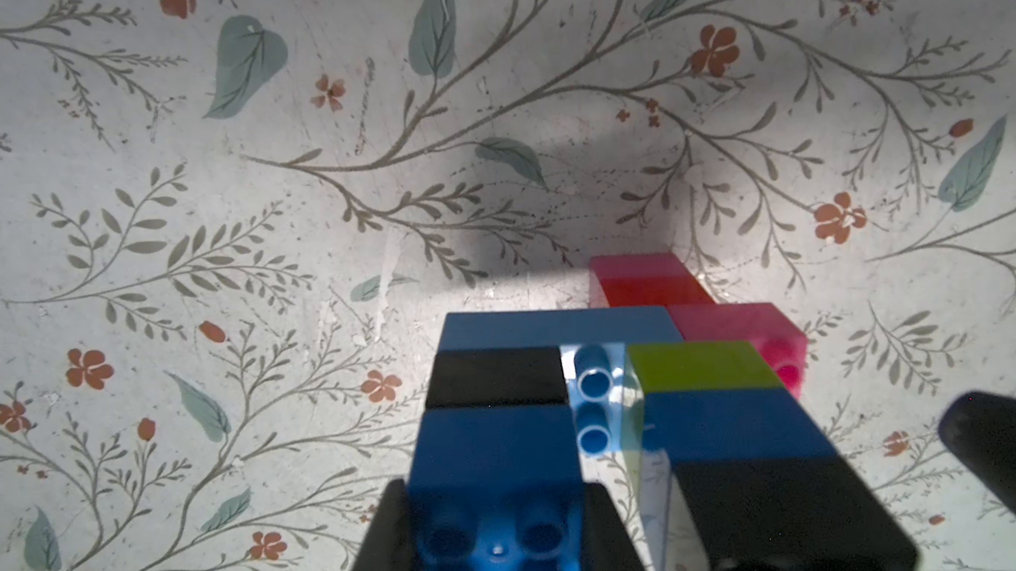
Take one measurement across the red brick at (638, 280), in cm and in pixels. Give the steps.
Physical size ≈ 3.2 cm
Edge pixels: (598, 283), (696, 278)
Size in the image = √((696 - 598)² + (283 - 278)²) = 98 px
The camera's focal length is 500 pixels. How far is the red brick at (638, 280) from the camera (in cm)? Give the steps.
Depth = focal length × physical size / size in the image = 500 × 3.2 / 98 = 16.3 cm
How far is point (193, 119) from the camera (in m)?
0.16
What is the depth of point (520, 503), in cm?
8.7
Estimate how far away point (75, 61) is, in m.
0.15
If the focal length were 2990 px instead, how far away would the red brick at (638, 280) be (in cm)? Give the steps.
Depth = focal length × physical size / size in the image = 2990 × 3.2 / 98 = 97.6 cm
